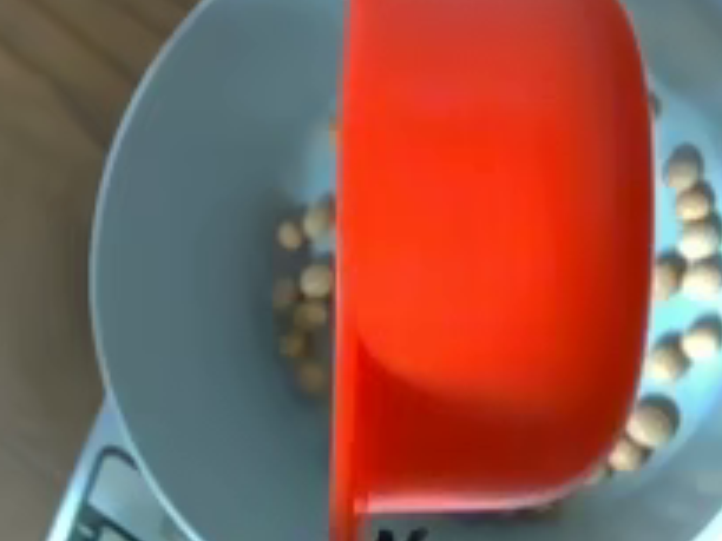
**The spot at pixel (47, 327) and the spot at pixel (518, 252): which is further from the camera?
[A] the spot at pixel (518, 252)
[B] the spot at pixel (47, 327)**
[B]

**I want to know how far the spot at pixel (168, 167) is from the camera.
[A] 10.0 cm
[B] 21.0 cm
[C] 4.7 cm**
[B]

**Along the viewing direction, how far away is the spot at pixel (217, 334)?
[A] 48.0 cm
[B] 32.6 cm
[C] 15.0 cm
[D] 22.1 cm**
[D]

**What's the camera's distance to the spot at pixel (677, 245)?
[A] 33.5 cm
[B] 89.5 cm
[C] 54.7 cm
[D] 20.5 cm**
[D]

